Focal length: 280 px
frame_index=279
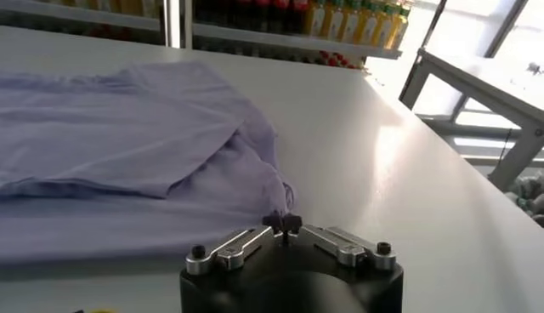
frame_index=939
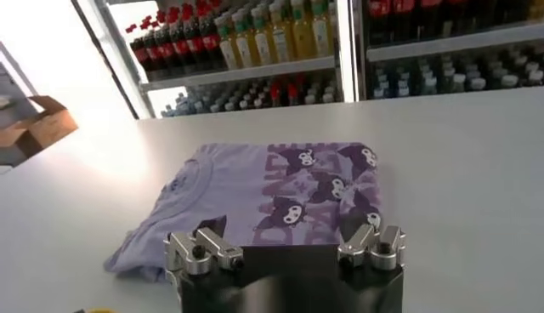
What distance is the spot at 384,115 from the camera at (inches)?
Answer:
17.5 in
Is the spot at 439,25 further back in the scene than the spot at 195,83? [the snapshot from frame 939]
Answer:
no
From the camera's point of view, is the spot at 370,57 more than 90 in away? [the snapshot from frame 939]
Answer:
no
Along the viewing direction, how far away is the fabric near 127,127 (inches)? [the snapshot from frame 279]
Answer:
12.7 in
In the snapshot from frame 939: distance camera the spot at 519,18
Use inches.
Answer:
30.7 in
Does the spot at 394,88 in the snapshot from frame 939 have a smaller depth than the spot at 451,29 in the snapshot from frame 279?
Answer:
yes
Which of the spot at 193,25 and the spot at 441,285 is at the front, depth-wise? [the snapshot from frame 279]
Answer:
the spot at 441,285
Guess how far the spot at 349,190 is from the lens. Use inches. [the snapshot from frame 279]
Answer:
12.1 in
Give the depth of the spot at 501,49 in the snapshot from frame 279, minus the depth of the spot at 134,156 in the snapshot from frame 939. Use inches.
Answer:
58.4 in
